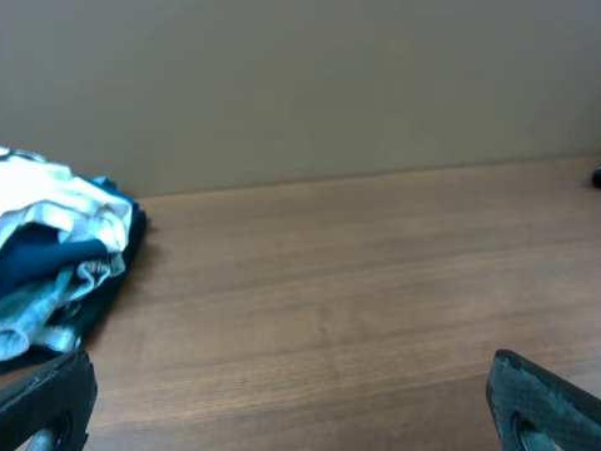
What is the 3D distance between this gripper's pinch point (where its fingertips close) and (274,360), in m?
0.26

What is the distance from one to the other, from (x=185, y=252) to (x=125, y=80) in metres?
0.24

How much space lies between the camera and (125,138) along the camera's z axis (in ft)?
1.82

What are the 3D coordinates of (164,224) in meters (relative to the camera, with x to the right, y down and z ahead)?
(-0.181, -0.001, 0.537)

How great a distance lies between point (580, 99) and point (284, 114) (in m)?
0.48

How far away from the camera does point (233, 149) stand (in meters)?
0.59

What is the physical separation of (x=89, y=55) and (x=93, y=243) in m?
0.26

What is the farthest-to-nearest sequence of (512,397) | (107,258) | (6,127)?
(6,127) → (107,258) → (512,397)

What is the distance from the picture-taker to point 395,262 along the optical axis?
0.46 m

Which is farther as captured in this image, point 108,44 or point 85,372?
point 108,44

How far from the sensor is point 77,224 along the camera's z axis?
15.10 inches

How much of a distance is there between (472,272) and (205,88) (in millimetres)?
401

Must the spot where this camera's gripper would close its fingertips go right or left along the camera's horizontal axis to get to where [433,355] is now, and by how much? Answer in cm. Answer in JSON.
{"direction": "right", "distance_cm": 11.6}

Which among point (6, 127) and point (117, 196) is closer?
point (117, 196)

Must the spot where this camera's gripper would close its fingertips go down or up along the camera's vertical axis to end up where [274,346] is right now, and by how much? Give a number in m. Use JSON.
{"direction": "down", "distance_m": 0.072}

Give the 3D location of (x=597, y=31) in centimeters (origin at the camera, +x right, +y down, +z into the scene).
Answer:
(43.4, -28.2, 59.3)

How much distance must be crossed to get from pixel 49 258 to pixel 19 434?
33.1cm

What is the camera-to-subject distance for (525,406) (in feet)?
0.27

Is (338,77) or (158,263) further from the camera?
(338,77)

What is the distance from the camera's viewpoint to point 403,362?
340mm

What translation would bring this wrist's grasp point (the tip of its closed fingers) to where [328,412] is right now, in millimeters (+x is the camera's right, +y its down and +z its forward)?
(23, 105, 206)

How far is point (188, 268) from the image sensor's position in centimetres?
45.5

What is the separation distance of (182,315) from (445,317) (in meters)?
0.25

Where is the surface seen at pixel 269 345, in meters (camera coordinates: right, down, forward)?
(-0.027, 0.106, 0.358)

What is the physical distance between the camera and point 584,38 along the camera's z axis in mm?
594

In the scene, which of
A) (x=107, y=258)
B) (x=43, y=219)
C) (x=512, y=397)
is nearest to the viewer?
(x=512, y=397)

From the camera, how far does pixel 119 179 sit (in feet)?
1.93
